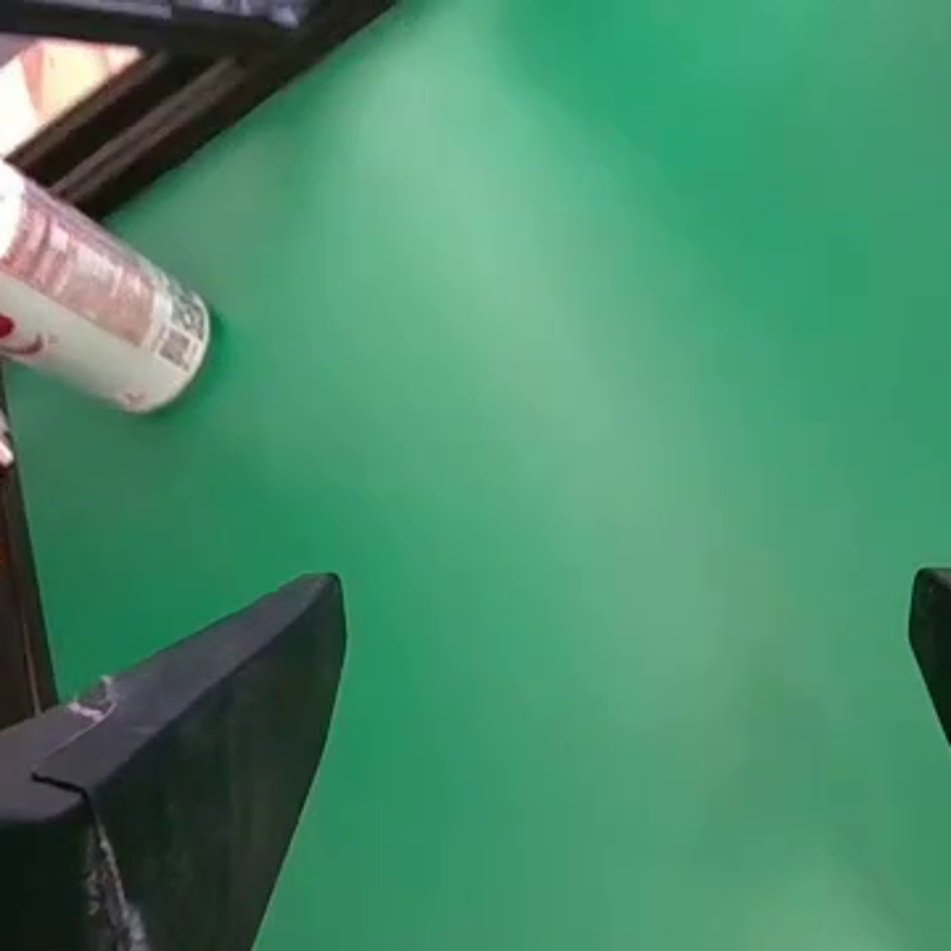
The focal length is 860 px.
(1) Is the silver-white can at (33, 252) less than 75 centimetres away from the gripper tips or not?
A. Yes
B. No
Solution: A. Yes
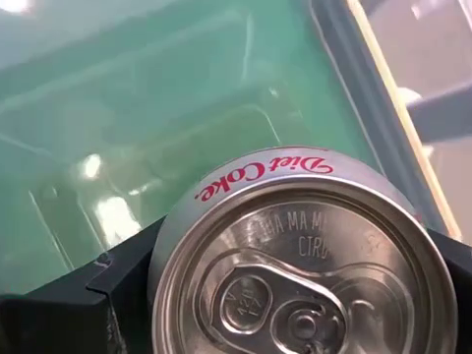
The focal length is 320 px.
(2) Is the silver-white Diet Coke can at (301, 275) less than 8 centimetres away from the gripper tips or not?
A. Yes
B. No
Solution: A. Yes
